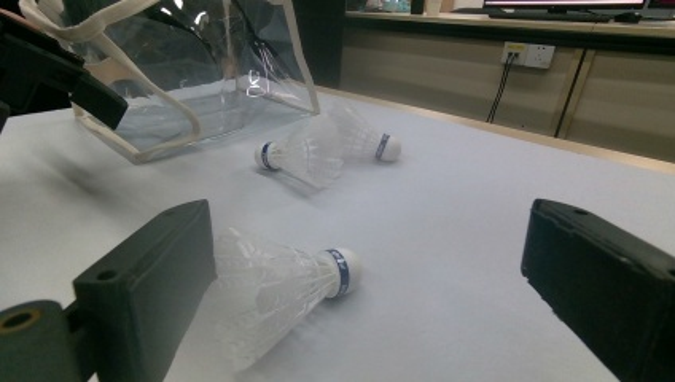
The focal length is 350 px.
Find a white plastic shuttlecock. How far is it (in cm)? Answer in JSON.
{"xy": [274, 280], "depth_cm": 14.4}
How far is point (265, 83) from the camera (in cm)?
43.7
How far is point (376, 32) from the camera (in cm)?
179.4
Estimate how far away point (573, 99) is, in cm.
136.4
